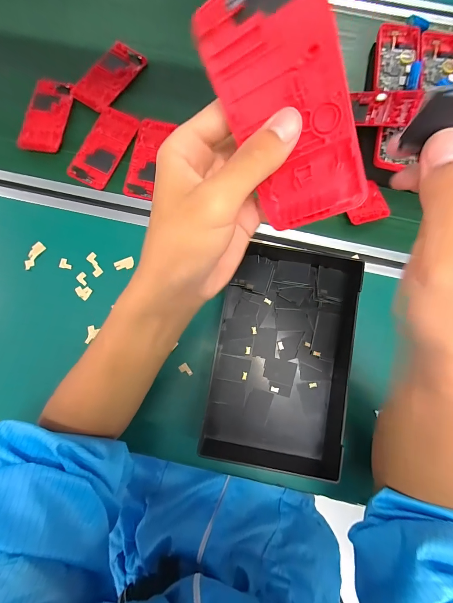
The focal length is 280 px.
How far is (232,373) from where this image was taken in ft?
1.21

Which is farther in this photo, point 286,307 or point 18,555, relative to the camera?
point 286,307

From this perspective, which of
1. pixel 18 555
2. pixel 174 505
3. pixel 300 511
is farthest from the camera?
pixel 300 511

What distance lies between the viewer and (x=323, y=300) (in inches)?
14.58

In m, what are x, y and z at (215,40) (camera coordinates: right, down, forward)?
(-0.005, -0.130, 0.140)

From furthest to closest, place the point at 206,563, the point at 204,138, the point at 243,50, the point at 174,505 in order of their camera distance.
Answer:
the point at 174,505
the point at 206,563
the point at 204,138
the point at 243,50

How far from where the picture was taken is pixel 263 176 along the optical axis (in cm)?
15.3

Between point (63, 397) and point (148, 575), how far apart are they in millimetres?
282

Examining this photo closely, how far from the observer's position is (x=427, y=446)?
0.23 m

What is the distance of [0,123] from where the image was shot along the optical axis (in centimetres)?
50.2

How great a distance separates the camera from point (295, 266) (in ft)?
1.24

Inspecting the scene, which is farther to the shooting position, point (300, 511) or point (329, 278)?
point (300, 511)

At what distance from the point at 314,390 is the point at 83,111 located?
0.55 m

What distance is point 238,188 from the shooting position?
0.15 m

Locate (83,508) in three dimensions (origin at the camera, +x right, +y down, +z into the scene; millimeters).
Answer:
(-120, 174, 237)

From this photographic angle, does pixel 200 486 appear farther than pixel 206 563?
Yes

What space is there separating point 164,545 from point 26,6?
89.4cm

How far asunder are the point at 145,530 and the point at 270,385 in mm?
248

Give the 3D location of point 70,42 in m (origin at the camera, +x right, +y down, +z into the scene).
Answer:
(-0.296, -0.492, 0.536)

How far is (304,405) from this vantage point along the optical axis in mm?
363

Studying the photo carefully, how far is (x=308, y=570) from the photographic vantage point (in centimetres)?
37.3

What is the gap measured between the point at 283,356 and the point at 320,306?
0.08 metres

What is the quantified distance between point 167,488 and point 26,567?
0.23 metres
